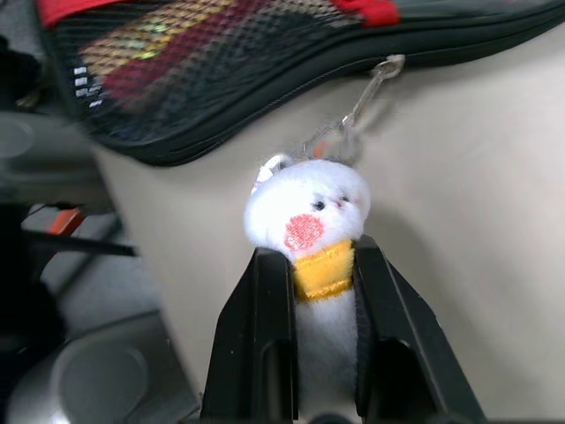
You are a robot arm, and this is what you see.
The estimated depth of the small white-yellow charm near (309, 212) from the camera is 8.0 centimetres.
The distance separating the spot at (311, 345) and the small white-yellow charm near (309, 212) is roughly 2.9 centimetres.
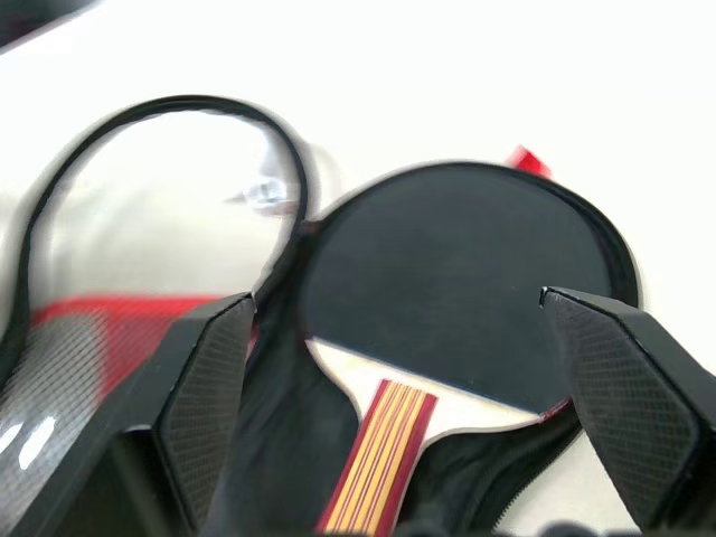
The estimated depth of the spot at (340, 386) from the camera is 17.9 centimetres.
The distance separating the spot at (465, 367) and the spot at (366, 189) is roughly 11.0 centimetres.
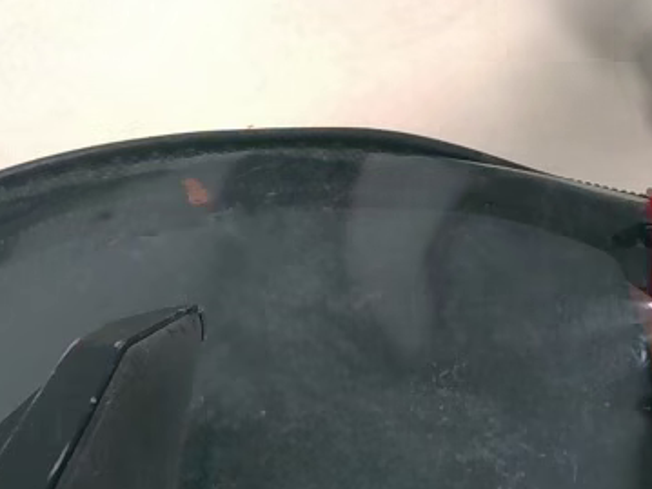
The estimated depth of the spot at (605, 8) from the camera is 19.3 centimetres.
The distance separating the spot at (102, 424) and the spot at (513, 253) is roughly 7.3 centimetres.
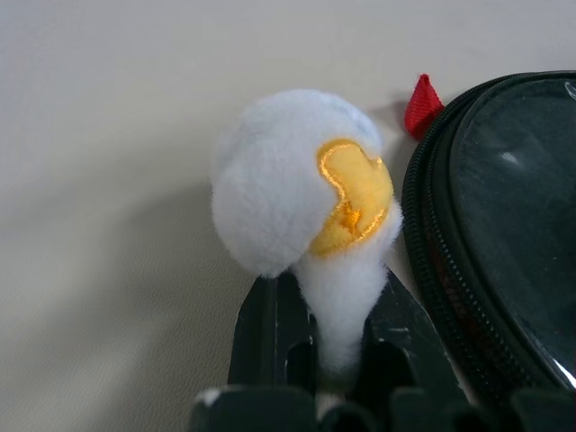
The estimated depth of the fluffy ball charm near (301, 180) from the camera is 6.2 centimetres.
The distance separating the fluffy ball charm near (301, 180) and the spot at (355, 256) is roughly 1.7 centimetres.
